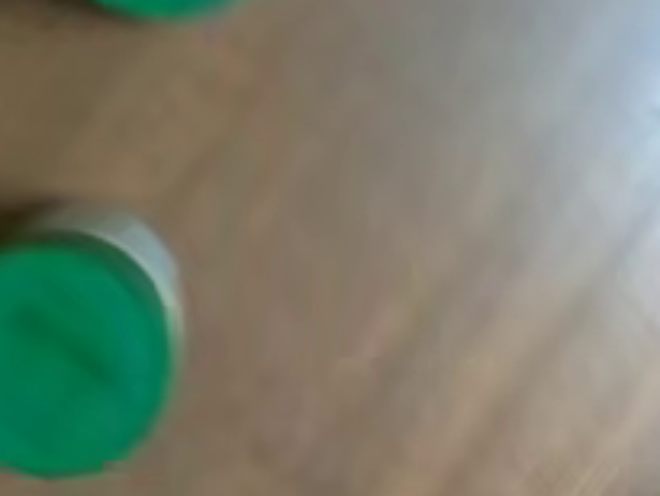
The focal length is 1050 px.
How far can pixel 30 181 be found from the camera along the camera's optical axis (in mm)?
347

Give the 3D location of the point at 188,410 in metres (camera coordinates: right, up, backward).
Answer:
(-0.051, -0.058, -0.368)

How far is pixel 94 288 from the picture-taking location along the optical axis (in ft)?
0.892

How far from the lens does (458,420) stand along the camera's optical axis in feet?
1.244

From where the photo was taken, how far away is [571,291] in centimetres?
37.4

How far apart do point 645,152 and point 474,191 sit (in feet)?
0.189

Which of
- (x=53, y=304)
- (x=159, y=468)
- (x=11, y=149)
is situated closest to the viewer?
(x=53, y=304)

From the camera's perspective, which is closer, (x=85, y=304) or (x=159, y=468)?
(x=85, y=304)

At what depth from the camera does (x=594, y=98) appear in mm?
362

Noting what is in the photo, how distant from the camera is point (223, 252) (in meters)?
0.358

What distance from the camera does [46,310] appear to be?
0.271 metres

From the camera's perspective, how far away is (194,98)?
34.8 centimetres

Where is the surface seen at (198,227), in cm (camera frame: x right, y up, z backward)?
(-4.6, 0.7, -35.6)

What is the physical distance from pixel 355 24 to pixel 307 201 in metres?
0.060

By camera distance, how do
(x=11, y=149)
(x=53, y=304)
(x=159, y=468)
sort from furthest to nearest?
(x=159, y=468) > (x=11, y=149) > (x=53, y=304)

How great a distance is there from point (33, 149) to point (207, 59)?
2.57 inches

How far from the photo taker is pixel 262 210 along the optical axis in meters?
0.357

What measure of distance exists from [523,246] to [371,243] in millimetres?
52

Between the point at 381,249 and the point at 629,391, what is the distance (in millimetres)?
103

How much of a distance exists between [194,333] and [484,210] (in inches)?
4.23

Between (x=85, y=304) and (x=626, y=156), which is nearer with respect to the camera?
(x=85, y=304)

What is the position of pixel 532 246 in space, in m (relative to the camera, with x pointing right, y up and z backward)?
(0.068, 0.000, -0.369)
